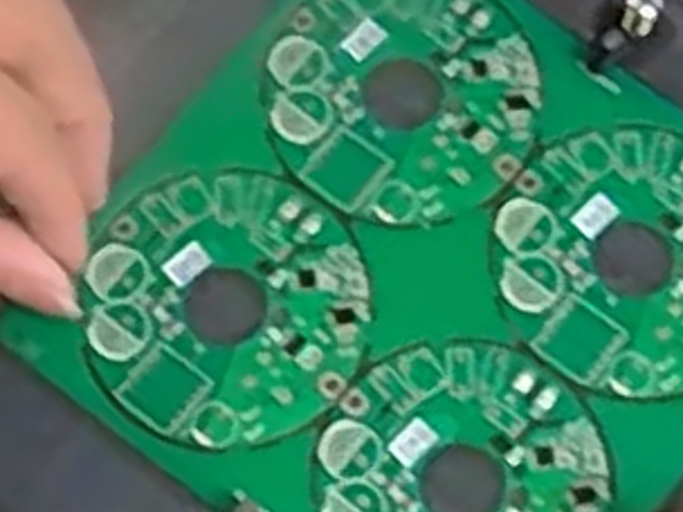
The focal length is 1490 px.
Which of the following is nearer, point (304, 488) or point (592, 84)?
point (304, 488)

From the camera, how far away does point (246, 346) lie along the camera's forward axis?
0.344 meters

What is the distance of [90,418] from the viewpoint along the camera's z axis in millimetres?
340

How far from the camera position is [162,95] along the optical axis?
0.362 meters

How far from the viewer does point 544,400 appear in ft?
1.127

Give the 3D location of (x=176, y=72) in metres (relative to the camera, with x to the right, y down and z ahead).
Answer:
(-0.040, -0.044, 0.365)

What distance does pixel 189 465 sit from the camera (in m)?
0.336

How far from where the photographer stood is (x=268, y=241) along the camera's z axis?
35.3 centimetres

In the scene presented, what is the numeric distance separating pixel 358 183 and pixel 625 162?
2.54 inches

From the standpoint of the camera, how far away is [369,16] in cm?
37.2

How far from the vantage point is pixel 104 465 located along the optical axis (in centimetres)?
33.7

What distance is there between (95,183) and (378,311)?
7.2cm

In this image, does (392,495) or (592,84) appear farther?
(592,84)

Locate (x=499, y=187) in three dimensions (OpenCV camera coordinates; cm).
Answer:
(3.8, -1.6, 36.0)

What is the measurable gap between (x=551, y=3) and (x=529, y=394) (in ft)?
0.334

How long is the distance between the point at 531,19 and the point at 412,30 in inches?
1.18

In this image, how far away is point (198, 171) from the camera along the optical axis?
1.172ft

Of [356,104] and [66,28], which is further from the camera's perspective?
[356,104]

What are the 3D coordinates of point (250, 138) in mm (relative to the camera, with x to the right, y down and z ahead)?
(-22, -28, 362)

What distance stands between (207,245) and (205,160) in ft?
0.070

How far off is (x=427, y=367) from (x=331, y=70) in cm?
7.8
